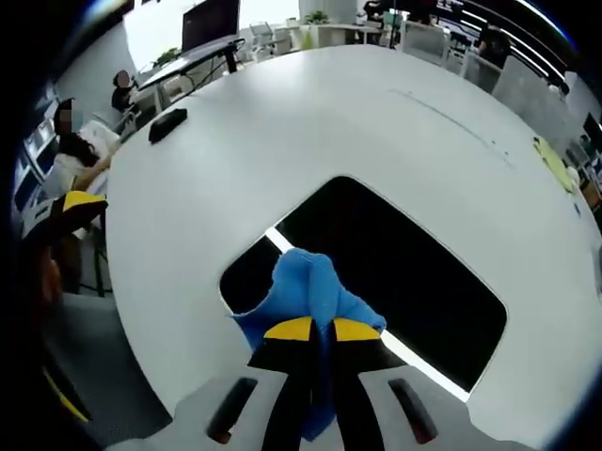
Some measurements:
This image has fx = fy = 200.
How far back from the blue cloth at (305, 291) is pixel (320, 97) along the optical axis?
=> 6.6 inches.
How far is pixel (184, 220) from where the picture was taken?
=> 7.1 inches.
Checking: how far is the white desk at (282, 122) from the blue cloth at (305, 291)?
=> 9.2 inches.
Using depth, how far is pixel (401, 111) from pixel (213, 346)?
=> 15.3 inches.
Distance of pixel (213, 346) from the lens?
=> 4.9 inches.
Which of pixel (424, 167) and pixel (401, 111) is at the greater distance from the camera?
=> Pixel (401, 111).
Check which of pixel (272, 296) and the white desk at (282, 122) is farther from the camera.
=> The white desk at (282, 122).
